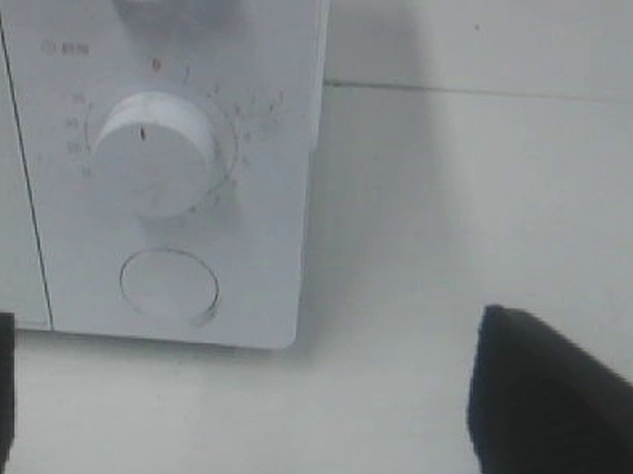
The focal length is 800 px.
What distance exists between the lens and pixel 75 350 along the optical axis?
319 mm

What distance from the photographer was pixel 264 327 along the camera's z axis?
298 millimetres

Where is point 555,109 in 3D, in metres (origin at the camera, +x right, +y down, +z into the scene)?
(0.145, -0.079, 0.500)

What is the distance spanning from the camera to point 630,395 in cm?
9.8

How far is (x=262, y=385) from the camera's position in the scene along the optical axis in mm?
313

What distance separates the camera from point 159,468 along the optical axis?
0.28m

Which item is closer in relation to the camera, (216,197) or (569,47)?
(216,197)

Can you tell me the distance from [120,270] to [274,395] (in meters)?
0.08

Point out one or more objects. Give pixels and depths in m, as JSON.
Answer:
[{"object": "round button", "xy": [168, 283], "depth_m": 0.285}]

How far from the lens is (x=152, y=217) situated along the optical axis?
266 mm

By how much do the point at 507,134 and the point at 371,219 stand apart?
0.399 ft

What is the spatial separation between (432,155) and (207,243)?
0.21m

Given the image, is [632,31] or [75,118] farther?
[632,31]

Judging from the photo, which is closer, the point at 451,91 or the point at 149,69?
the point at 149,69

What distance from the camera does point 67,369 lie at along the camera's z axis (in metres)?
0.31

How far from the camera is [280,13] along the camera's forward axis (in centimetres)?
21.9

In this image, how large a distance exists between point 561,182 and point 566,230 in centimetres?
4.3

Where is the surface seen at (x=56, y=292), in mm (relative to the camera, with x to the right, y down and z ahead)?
(-95, 21, 290)
